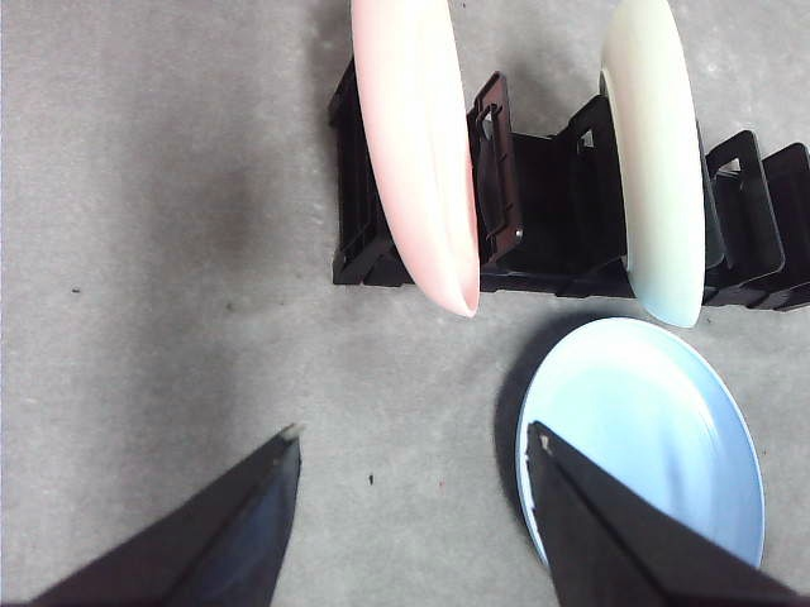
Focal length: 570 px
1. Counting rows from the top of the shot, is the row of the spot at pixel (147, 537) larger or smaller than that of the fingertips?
larger
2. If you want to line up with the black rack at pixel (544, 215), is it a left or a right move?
right
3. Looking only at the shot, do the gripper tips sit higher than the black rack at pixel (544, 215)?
no
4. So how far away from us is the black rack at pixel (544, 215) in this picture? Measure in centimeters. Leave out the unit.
41.5
